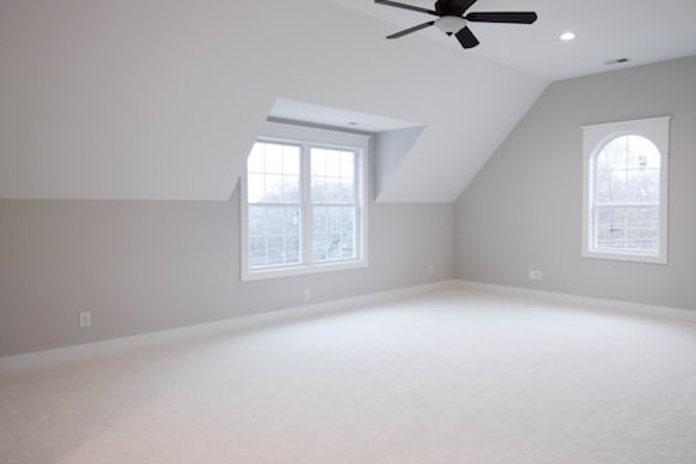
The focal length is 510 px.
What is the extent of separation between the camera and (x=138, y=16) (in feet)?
11.2

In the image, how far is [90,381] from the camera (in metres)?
3.84

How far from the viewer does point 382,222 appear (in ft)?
22.7

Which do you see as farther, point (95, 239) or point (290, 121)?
point (290, 121)

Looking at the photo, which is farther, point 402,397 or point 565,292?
point 565,292

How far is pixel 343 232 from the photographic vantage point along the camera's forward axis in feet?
21.6

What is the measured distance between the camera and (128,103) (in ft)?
13.0

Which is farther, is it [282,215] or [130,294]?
[282,215]

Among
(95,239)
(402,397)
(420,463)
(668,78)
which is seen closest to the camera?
(420,463)

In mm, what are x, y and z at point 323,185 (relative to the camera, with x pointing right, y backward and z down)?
(-298, -6300, -580)

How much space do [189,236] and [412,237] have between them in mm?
3329

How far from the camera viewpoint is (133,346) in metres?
4.67

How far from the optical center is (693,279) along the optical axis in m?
5.40

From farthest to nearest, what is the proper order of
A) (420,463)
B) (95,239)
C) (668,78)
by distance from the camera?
(668,78) → (95,239) → (420,463)

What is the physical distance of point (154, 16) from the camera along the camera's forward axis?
11.3 feet

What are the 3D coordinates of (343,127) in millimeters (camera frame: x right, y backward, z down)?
(-55, -6331, -1310)

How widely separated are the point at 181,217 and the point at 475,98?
3.61 meters

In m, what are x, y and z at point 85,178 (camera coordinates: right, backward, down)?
(-2.16, -4.29, -0.44)

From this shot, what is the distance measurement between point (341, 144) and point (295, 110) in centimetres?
117

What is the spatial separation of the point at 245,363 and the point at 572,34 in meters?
4.19

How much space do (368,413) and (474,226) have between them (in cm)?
484

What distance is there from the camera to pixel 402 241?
7.15m

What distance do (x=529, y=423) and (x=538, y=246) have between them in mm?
4157
